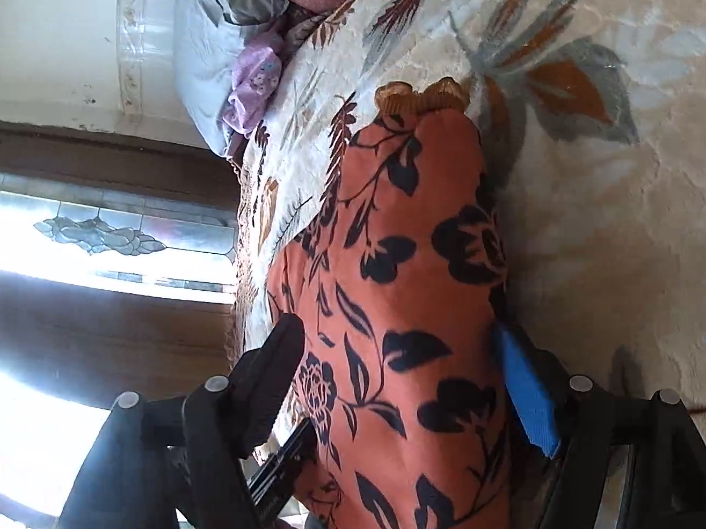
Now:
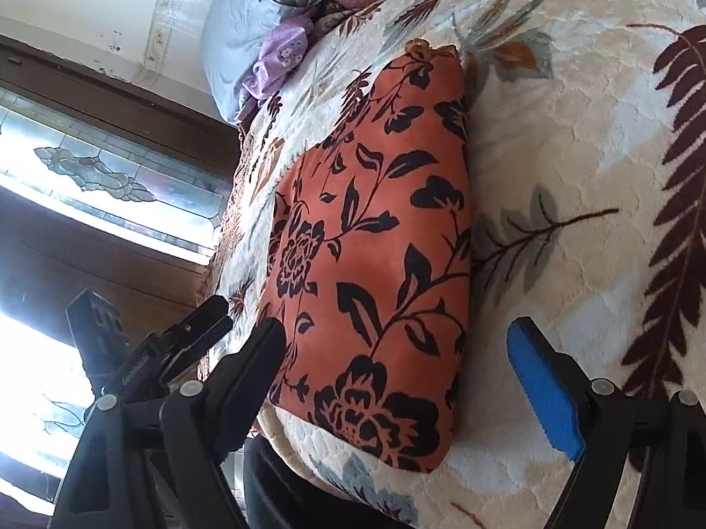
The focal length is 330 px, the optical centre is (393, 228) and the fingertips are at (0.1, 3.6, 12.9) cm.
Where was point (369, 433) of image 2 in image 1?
out of view
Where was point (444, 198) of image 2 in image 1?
[466, 413]
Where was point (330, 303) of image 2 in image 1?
[354, 490]
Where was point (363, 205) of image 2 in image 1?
[370, 381]
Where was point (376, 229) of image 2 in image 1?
[393, 424]
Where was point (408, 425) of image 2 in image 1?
out of view
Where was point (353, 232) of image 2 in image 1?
[367, 411]
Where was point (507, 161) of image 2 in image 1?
[574, 298]
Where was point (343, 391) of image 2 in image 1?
out of view
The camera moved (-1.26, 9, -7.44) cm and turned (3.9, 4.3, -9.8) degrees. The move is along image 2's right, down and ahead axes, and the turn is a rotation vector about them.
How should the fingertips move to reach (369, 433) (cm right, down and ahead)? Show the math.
Same point in image 1: out of view, so can't triangulate
Depth: about 14.1 cm
Right of the camera: about -1.2 cm
Down from the camera: about 10.2 cm
From the fingertips = (right, down, depth) - fingertips = (-1.2, 10.2, 14.1) - (0.1, 3.6, 12.9) = (-1.3, 6.6, 1.2) cm
If I closed now, would that point be between the fingertips? no
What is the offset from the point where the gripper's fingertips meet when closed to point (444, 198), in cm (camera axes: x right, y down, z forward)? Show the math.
Same point in image 1: (466, 413)
Lens distortion: significant, but it mostly cancels in the depth
Corrected for the turn = (466, 413) rotated by (-3.9, -4.3, 9.8) degrees = (408, 450)
Parallax in y = 450 - 198 = 252 px
Pixels from centre = 450 - 228 = 222 px
Depth = (focal length * move down - pixels from centre * move ahead) / parallax = (330 * 9 - 222 * (-7.44)) / 252 = (2970 - (-1651.68)) / 252 = 4621.68 / 252 = 18.3 cm
Right of the camera = (x - centre x) * depth / focal length = (444 - 393) * 18.3 / 330 = 2.8 cm
Down from the camera = (y - centre y) * depth / focal length = (198 - 228) * 18.3 / 330 = -1.7 cm
From the fingertips = (right, down, depth) - fingertips = (2.8, -1.7, 18.3) - (0.1, 3.6, 12.9) = (2.7, -5.3, 5.4) cm
If I closed now, would that point be between the fingertips? no
